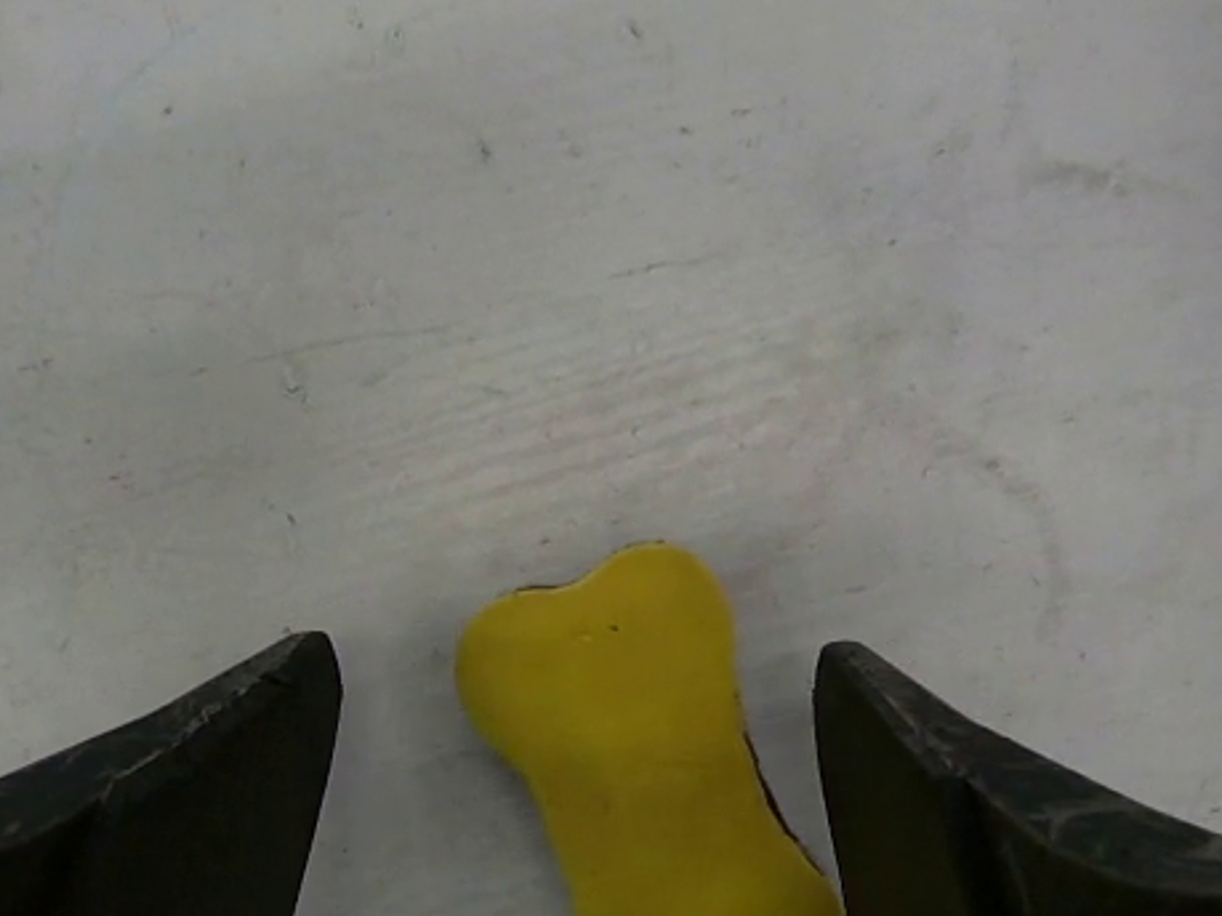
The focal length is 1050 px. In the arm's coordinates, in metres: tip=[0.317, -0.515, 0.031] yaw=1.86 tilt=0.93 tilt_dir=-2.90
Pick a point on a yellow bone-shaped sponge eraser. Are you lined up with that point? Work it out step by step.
Yellow bone-shaped sponge eraser: pixel (595, 680)
Spot straight below the gripper: (570, 662)
Offset right in the picture: about 0.004 m
Offset up in the picture: about -0.002 m
Picture right, in the arm's axes = (cos(yaw), sin(yaw)) = (cos(1.86), sin(1.86)) = (-0.285, 0.958)
Picture up, in the arm's axes = (-sin(yaw), cos(yaw)) = (-0.958, -0.285)
Move = offset right * picture right + offset up * picture up = 0.004 * (-0.285, 0.958) + (-0.002) * (-0.958, -0.285) = (0.001, 0.004) m
Target = tip + move = (0.317, -0.515) + (0.001, 0.004) = (0.318, -0.511) m
Distance to move = sqrt(0.001^2 + 0.004^2) = 0.004 m
Lined up (within 0.02 m)? 0.004 < 0.02, so yes
